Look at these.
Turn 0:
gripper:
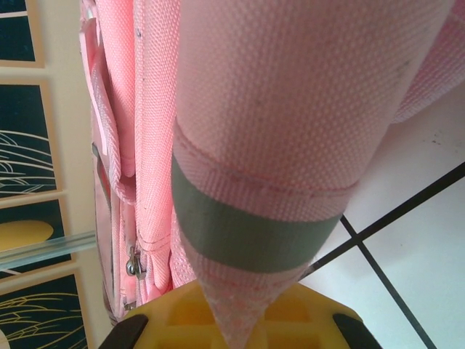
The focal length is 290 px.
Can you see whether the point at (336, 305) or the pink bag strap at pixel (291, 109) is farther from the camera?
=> the point at (336, 305)
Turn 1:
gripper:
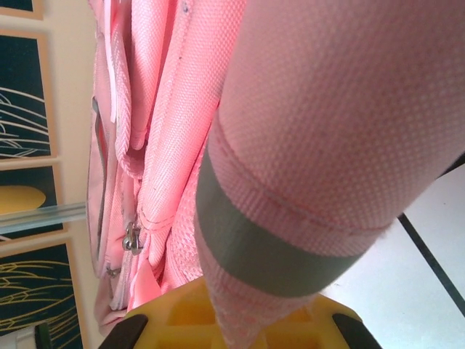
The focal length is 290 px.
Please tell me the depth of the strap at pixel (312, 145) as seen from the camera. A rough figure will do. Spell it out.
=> five centimetres
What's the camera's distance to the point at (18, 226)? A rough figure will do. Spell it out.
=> eighty centimetres
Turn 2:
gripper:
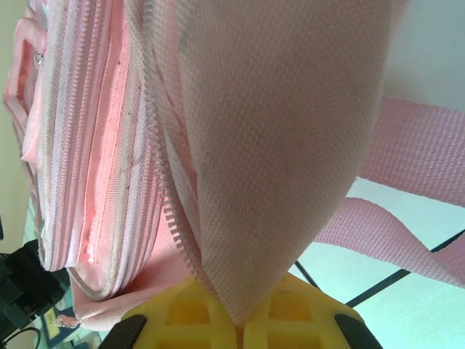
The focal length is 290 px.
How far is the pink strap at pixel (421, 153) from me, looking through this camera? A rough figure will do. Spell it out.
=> thirteen centimetres
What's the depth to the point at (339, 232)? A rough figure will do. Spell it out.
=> sixteen centimetres
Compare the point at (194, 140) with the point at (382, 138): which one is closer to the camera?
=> the point at (194, 140)
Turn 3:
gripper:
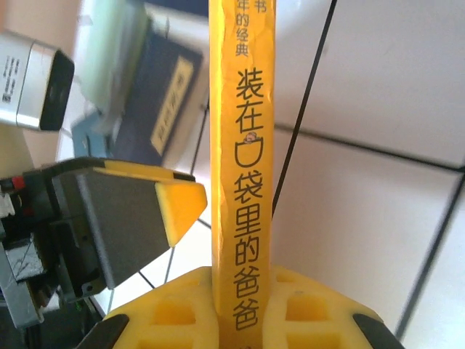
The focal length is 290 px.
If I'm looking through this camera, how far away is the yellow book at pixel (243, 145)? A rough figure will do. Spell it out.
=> six centimetres
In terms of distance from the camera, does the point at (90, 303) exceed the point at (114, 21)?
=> yes
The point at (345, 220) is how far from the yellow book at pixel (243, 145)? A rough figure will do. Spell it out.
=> fourteen centimetres
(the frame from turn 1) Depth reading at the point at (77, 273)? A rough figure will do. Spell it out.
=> eighty-one centimetres
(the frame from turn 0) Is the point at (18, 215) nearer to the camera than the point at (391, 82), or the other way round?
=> the point at (391, 82)
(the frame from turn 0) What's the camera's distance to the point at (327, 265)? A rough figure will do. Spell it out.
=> sixteen centimetres
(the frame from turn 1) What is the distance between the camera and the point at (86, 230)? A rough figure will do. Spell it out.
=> eighty-eight centimetres
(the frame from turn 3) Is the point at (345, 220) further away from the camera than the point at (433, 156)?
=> yes
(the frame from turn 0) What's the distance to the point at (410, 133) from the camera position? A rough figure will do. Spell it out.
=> eleven centimetres
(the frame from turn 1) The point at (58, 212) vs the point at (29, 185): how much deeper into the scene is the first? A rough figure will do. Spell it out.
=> thirteen centimetres
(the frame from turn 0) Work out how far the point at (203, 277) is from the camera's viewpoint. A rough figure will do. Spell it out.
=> six centimetres
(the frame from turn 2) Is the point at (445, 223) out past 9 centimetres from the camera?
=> yes
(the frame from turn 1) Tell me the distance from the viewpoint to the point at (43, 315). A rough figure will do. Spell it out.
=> seventy-four centimetres
